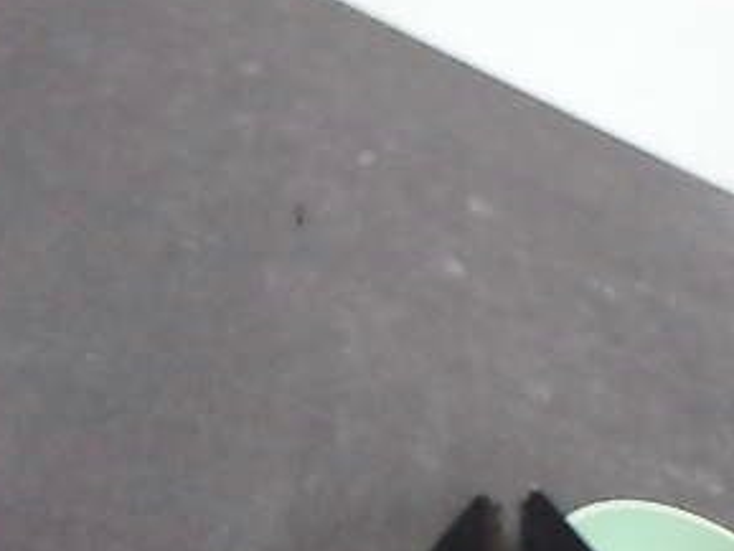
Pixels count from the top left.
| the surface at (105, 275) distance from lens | 0.415 meters. |
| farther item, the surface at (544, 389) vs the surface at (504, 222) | The surface at (504, 222). |
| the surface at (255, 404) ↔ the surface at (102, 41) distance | 0.228 meters. |
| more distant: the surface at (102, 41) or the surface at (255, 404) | The surface at (102, 41). |
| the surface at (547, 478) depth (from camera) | 0.437 meters. |
